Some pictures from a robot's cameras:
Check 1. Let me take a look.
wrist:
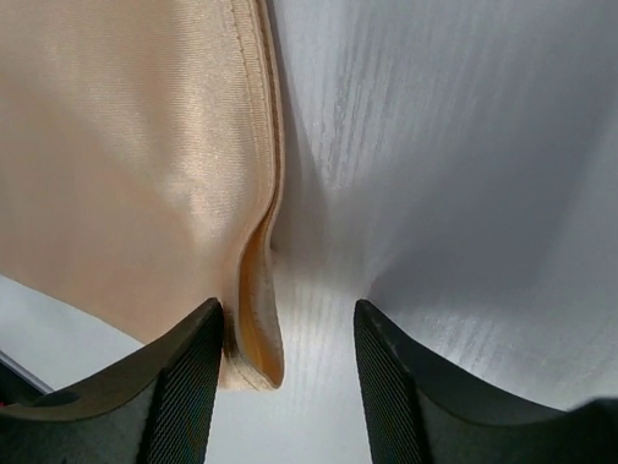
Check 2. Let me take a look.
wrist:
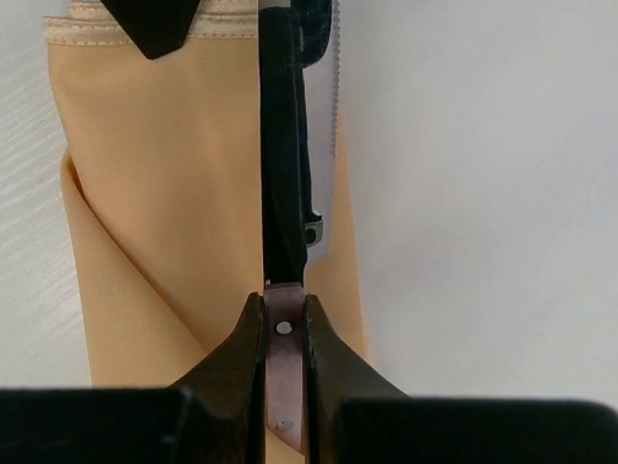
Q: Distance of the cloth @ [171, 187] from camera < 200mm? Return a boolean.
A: True
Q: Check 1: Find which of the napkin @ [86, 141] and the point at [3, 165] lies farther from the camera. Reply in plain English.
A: I think the point at [3, 165].
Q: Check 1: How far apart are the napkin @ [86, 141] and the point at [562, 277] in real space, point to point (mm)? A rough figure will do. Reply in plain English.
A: I'd say 159mm.
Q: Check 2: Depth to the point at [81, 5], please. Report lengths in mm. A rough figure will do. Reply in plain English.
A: Around 153mm.
